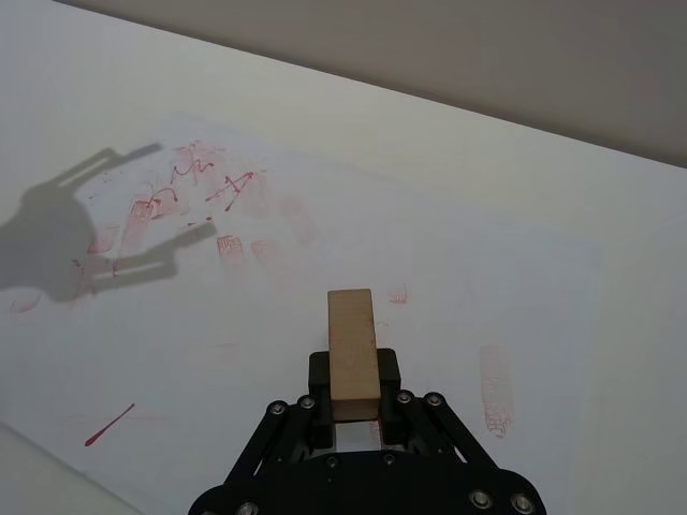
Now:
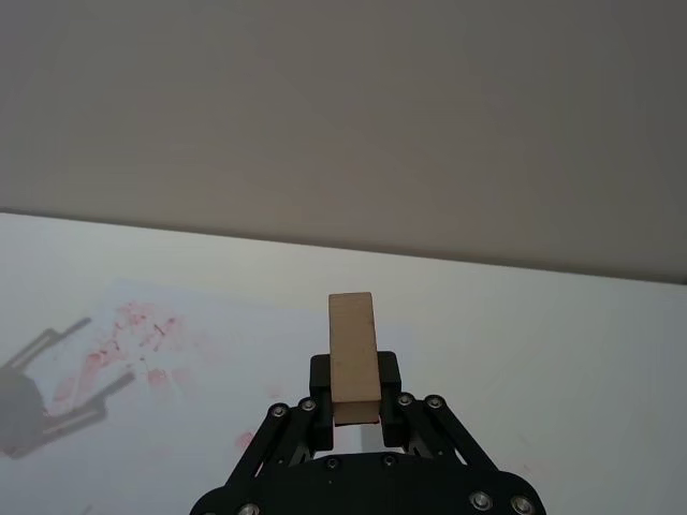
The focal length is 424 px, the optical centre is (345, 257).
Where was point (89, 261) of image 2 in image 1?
[162, 71]
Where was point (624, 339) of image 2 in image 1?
out of view
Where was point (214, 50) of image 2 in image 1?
out of view
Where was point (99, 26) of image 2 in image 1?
out of view
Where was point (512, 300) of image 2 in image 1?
out of view
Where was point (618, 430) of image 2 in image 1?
out of view
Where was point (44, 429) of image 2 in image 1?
[96, 274]
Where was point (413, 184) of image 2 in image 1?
out of view
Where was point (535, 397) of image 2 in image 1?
out of view
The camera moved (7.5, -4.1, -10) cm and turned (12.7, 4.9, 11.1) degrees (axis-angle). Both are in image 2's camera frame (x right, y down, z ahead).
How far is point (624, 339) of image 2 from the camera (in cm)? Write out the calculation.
Same point in image 1: out of view, so can't triangulate
Estimated depth ≈ 31.7 cm
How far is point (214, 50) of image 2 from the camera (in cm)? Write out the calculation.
Same point in image 1: out of view, so can't triangulate
Estimated depth ≈ 32.9 cm
